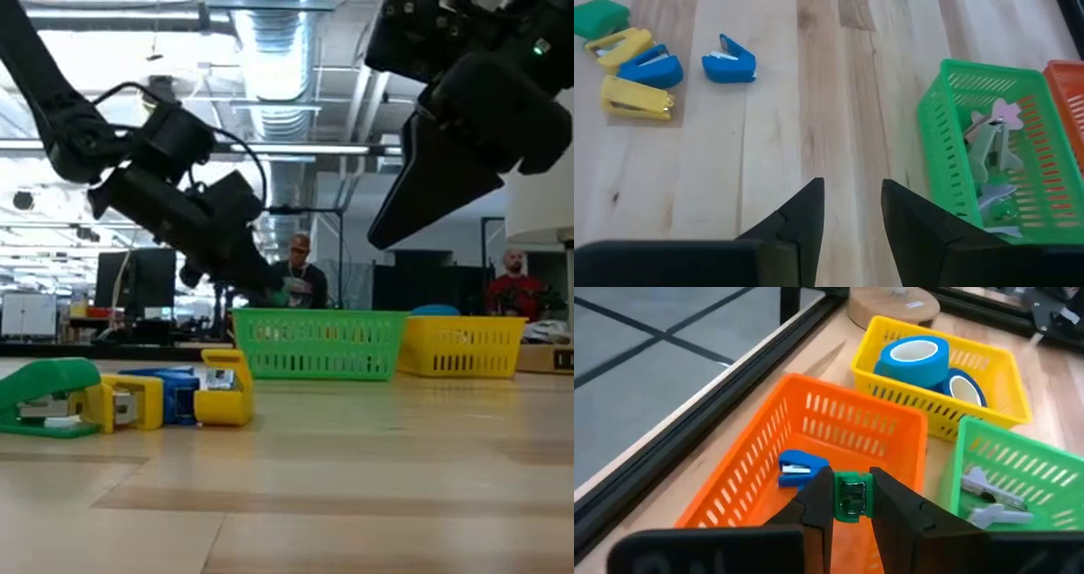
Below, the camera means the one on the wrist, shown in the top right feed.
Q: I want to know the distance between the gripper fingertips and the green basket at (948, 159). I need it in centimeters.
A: ~12.1 centimeters
